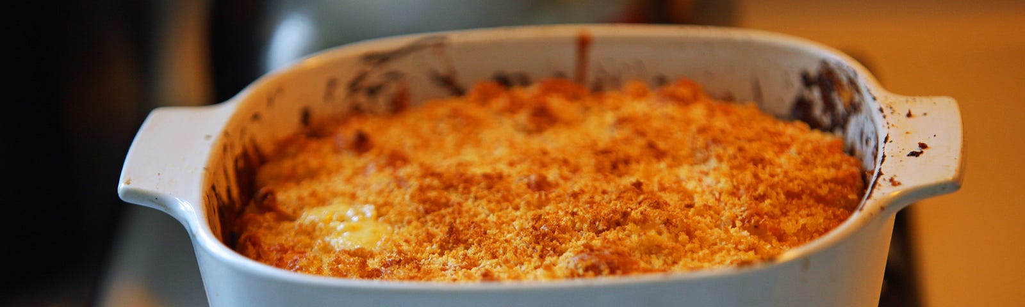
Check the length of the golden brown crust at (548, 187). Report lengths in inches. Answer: roughly 8.1 inches
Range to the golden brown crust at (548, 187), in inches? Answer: roughly 14.7 inches
